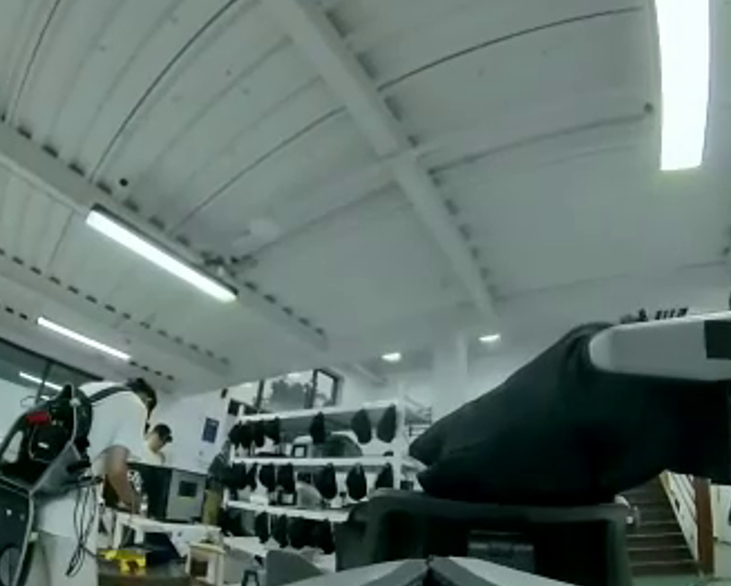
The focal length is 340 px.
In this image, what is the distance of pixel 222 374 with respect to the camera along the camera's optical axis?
4787 millimetres

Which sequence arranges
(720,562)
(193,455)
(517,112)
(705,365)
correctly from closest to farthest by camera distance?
(705,365)
(517,112)
(720,562)
(193,455)

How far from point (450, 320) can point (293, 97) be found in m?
2.195

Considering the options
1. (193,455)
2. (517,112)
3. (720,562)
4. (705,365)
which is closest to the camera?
(705,365)

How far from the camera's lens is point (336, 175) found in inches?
85.23

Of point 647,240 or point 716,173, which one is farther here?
point 647,240

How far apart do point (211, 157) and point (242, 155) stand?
0.214 meters

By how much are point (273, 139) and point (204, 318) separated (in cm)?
254.1

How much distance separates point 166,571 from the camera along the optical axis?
4.425 feet

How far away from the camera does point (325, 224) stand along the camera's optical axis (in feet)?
8.320

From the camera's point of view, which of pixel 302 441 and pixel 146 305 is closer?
pixel 302 441

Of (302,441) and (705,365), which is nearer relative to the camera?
(705,365)

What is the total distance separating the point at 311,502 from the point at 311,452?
42.1 centimetres

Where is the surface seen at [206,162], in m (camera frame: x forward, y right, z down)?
(2.155, -1.005, -0.853)

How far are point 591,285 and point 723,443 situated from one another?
288.5 centimetres

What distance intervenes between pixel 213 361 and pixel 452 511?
16.794ft

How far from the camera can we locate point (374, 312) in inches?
136.11

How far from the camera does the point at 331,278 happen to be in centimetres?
306.7

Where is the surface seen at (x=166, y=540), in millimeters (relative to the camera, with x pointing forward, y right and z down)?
(2228, -1799, 1931)

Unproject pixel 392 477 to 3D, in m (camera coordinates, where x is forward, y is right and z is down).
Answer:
(2.045, 0.152, 1.234)

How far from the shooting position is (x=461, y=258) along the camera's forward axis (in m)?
2.341

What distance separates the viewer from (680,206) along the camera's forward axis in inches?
66.81

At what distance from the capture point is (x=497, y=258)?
253.3 centimetres
